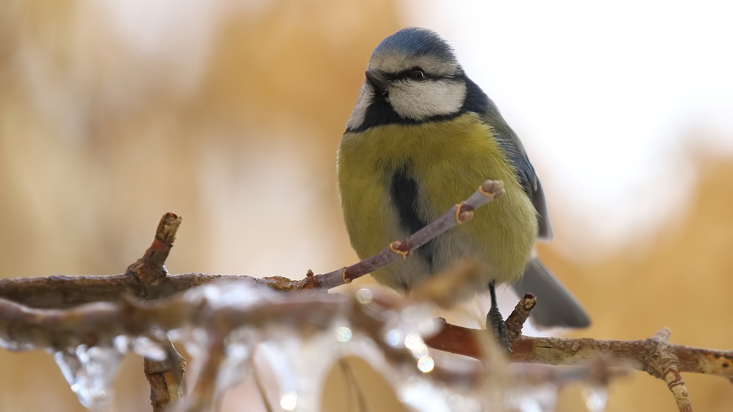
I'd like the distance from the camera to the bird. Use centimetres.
Roughly 21.5cm.
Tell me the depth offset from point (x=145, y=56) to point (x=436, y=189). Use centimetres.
Roughly -7.5cm.
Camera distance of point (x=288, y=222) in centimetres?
Roughly 28.7cm.
